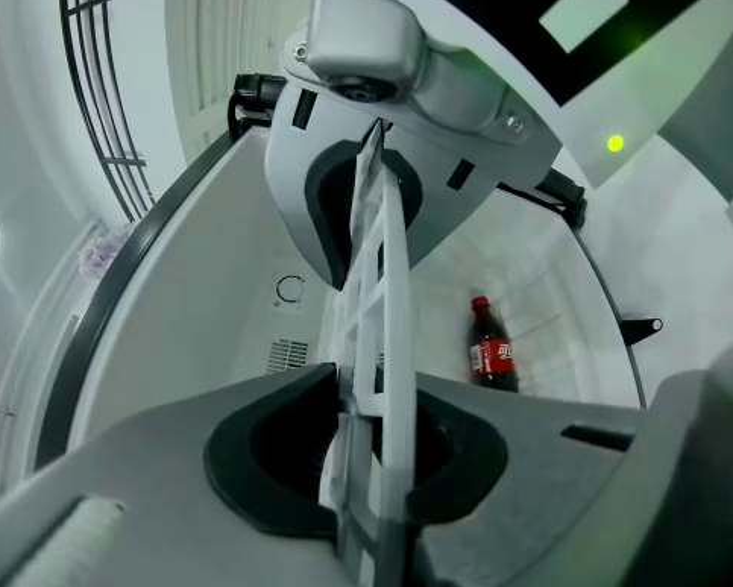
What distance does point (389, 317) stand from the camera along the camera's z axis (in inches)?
3.10

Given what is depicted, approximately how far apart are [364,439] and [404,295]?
5.7 centimetres

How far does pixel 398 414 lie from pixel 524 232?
318 millimetres

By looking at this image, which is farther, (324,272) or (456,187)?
(324,272)

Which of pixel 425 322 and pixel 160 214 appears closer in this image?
pixel 160 214

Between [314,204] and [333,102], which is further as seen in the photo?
[314,204]

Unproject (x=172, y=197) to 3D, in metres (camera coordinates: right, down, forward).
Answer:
(-0.134, -0.061, 0.118)

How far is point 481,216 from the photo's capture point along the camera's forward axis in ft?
0.864

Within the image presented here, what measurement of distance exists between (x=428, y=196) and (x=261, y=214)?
0.718ft

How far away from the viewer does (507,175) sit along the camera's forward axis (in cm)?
7.1

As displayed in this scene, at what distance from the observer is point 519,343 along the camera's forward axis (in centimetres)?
30.0

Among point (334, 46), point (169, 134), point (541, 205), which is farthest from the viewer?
point (169, 134)

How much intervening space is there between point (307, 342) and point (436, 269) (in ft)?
0.744

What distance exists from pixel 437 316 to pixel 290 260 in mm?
252

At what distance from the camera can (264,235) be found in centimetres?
27.2

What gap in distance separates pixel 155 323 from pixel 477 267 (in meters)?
0.392

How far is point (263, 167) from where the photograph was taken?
0.207m

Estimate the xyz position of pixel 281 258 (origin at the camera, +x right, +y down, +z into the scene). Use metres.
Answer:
(-0.132, -0.052, 0.339)

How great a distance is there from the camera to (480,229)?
0.282m

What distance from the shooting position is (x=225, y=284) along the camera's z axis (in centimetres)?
19.6

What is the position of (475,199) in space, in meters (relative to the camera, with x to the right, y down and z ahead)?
(0.046, -0.038, 0.085)

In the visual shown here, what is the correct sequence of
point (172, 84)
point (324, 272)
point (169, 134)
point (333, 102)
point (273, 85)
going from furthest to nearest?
1. point (169, 134)
2. point (172, 84)
3. point (273, 85)
4. point (324, 272)
5. point (333, 102)

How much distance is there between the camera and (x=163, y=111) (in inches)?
39.80
